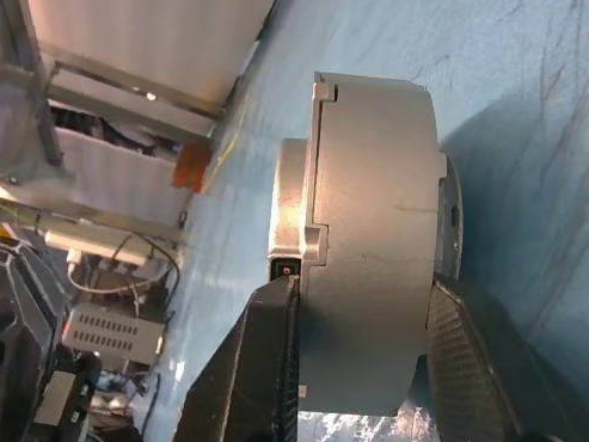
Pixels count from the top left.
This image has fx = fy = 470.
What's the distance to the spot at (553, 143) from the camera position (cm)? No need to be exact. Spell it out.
Twelve centimetres
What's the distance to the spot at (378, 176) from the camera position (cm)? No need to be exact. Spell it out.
Nine centimetres
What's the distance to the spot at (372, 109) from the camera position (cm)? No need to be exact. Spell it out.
Ten centimetres
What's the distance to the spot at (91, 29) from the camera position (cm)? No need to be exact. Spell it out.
Eighty-four centimetres
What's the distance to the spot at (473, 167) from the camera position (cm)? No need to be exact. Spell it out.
Fourteen centimetres
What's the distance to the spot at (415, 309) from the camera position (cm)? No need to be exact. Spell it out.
Nine centimetres
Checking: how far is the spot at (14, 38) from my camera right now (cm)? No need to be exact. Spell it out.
Eighty-one centimetres
